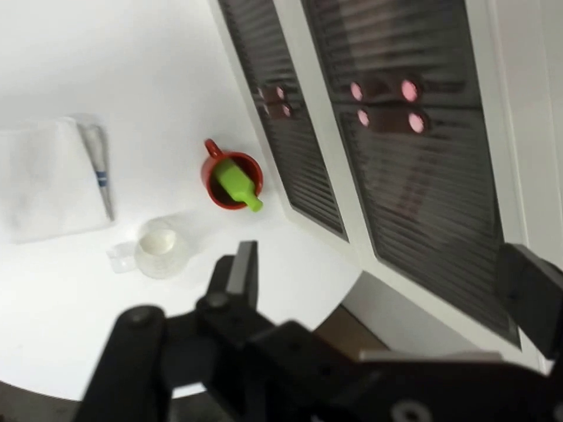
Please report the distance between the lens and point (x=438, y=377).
It's 0.091 m away.
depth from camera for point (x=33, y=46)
Somewhere near 0.631 m.
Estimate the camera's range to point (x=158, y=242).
It's 0.749 m away.
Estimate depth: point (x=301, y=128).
0.559 m or so.
